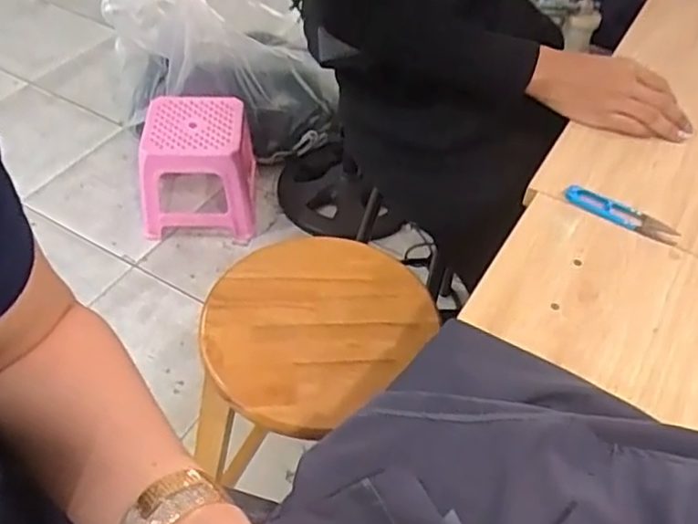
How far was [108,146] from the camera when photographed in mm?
1877

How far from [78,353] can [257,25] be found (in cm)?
175.2

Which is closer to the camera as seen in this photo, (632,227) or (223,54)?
(632,227)

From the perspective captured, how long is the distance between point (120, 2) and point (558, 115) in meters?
1.286

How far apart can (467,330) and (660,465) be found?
0.599 feet

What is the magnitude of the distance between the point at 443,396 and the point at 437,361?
0.135 feet

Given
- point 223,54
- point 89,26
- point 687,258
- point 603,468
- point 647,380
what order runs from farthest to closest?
point 89,26, point 223,54, point 687,258, point 647,380, point 603,468

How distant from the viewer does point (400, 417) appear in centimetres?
52.3

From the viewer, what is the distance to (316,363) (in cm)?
76.9

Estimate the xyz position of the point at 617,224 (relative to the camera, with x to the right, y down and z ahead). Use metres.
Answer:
(0.281, -0.040, 0.718)

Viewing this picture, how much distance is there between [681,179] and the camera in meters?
0.783

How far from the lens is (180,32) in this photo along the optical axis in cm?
159.3

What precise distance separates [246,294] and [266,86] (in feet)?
3.223

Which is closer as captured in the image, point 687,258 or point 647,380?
point 647,380

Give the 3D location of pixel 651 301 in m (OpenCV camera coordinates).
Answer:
(0.288, 0.038, 0.650)

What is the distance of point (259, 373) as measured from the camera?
0.757m

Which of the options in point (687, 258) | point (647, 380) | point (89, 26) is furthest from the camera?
point (89, 26)

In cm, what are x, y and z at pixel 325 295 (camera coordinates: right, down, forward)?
(-2.9, 4.1, 83.8)

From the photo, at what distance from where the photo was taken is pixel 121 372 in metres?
0.361

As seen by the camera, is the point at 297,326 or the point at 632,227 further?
the point at 297,326

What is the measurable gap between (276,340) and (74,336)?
430 millimetres

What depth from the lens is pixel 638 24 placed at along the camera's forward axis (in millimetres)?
1002

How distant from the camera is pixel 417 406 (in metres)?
0.529
